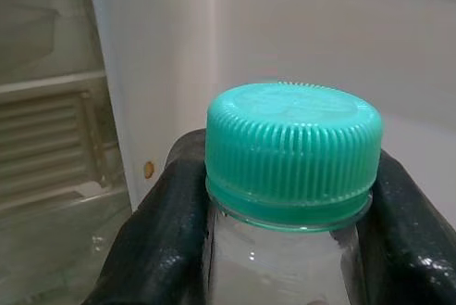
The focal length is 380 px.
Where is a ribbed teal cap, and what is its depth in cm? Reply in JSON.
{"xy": [291, 156], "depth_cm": 5.8}
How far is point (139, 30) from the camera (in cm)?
21.2
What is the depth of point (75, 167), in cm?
52.4
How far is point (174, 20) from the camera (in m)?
0.226
